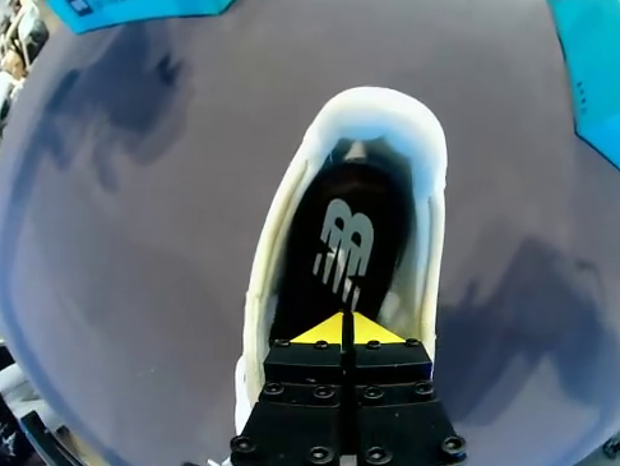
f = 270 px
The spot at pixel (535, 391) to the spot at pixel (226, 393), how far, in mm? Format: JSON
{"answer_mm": 295}

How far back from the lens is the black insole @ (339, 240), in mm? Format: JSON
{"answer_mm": 137}

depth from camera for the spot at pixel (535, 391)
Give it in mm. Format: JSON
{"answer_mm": 164}

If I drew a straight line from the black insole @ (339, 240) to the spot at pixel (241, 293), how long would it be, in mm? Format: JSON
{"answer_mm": 93}

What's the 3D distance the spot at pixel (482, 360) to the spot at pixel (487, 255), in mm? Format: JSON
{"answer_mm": 91}

